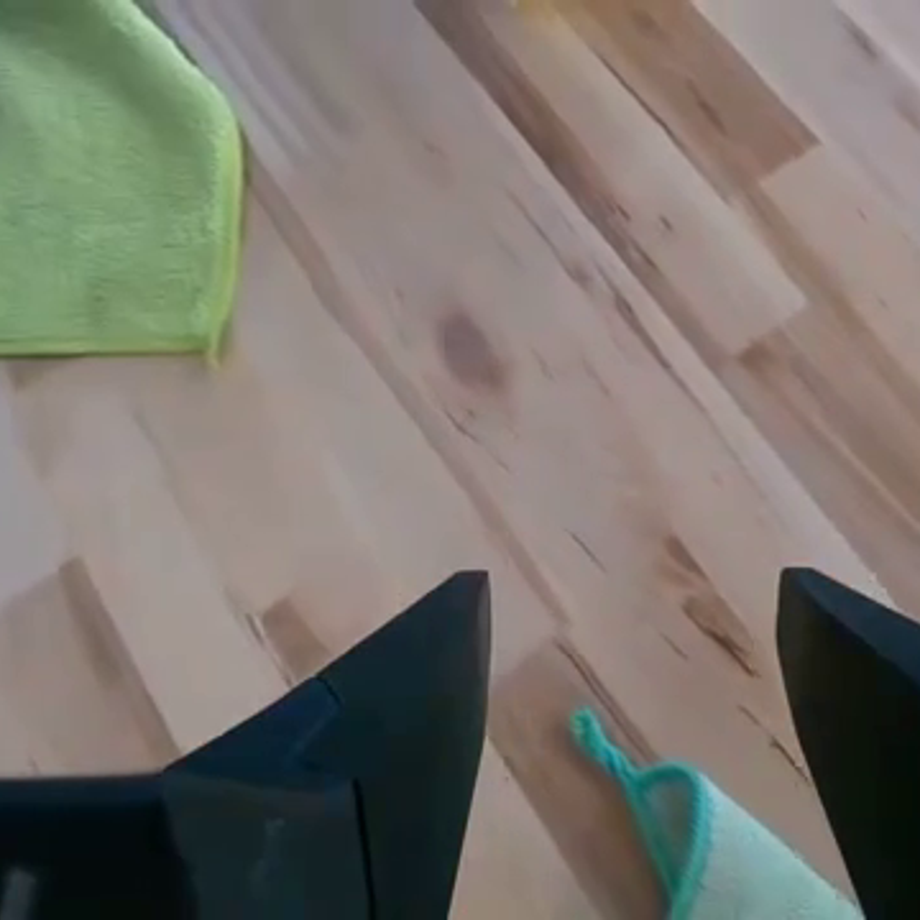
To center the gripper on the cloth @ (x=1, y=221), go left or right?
left
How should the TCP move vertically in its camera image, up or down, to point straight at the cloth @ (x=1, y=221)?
up
